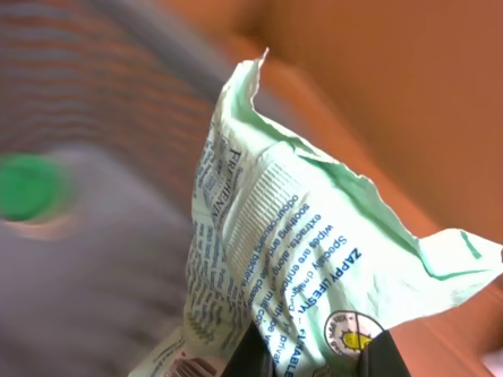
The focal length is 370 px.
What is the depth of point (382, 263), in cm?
7.1
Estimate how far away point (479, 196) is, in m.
0.58
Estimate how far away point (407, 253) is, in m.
0.07
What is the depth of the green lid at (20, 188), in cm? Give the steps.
Real span ≈ 6.5 cm
Edge pixels: (20, 154), (20, 221)
Apparent span = 221 - 154 = 67 px
Distance = focal length * real span / apparent span = 370 * 6.5 / 67 = 35.9 cm
